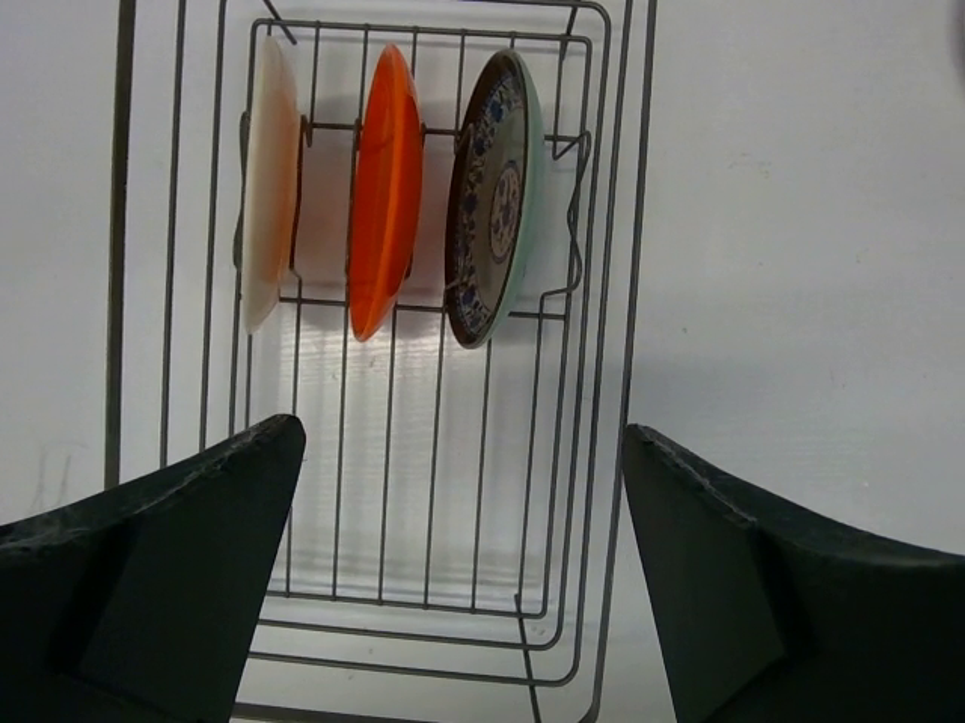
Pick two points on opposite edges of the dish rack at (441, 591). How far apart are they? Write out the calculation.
Physical span ≈ 34.7 cm
Edge pixels: (109, 351), (629, 364)
Span in pixels = √((629 − 109)² + (364 − 351)²) = 520 px
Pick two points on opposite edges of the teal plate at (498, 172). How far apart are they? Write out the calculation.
Physical span ≈ 13.8 cm
Edge pixels: (478, 345), (511, 50)
Span in pixels = √((511 − 478)² + (345 − 50)²) = 297 px
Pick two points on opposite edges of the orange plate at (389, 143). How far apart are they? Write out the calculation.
Physical span ≈ 13.1 cm
Edge pixels: (378, 327), (397, 49)
Span in pixels = √((397 − 378)² + (327 − 49)²) = 279 px
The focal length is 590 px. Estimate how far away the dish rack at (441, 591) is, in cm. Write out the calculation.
Distance from the camera = focal length × physical span / span in pixels = 590 × 34.7 / 520 = 39.4 cm
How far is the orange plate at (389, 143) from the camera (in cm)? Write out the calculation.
Distance from the camera = focal length × physical span / span in pixels = 590 × 13.1 / 279 = 27.7 cm
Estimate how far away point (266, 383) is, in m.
0.392
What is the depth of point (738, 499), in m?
0.093
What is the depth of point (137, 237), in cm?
39.1
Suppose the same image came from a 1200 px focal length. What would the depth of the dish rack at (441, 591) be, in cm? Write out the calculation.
Distance from the camera = focal length × physical span / span in pixels = 1200 × 34.7 / 520 = 80.1 cm
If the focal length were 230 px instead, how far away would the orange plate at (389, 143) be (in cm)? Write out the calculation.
Distance from the camera = focal length × physical span / span in pixels = 230 × 13.1 / 279 = 10.8 cm
